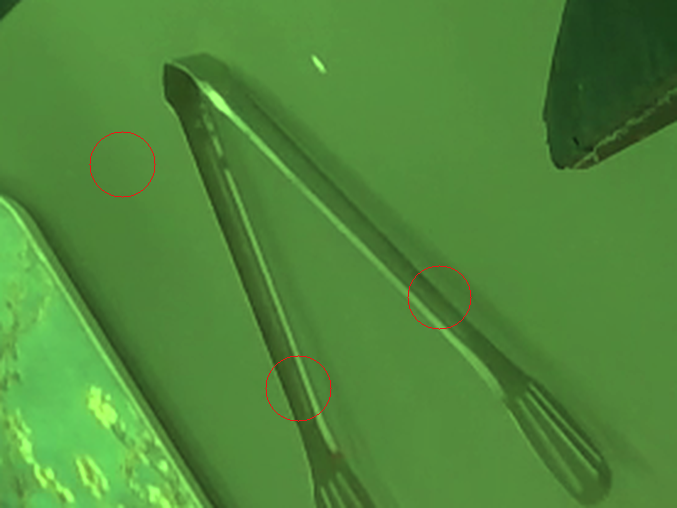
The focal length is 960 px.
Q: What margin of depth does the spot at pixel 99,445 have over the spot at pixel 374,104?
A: 15.9 cm.
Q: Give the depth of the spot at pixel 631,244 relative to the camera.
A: 38.9 cm.
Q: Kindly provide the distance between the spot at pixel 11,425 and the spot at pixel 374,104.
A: 35.2 cm.
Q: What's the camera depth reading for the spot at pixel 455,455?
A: 46.3 cm.
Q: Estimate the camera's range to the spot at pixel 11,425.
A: 61.9 cm.
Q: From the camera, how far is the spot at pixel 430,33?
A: 40.1 cm.
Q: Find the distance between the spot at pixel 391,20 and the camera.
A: 40.7 cm.
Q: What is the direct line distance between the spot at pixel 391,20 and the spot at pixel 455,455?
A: 20.5 cm.
